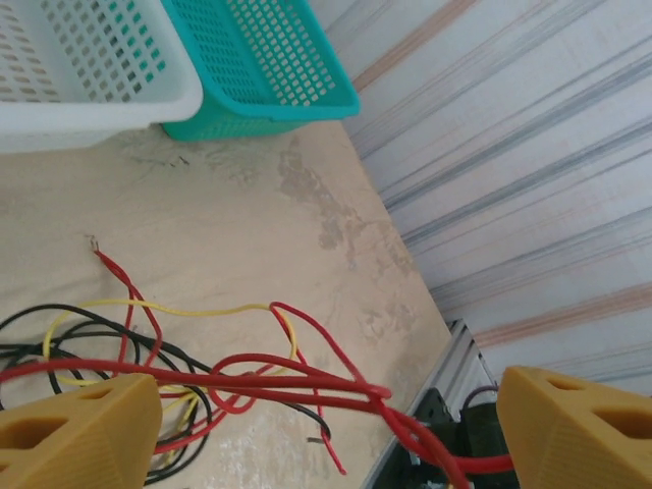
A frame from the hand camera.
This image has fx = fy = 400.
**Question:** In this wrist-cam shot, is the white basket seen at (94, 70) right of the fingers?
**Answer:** No.

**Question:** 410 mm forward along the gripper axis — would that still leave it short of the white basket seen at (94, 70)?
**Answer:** No.

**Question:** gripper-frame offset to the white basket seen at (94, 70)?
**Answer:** 187 mm to the left, 57 mm up and 276 mm forward.

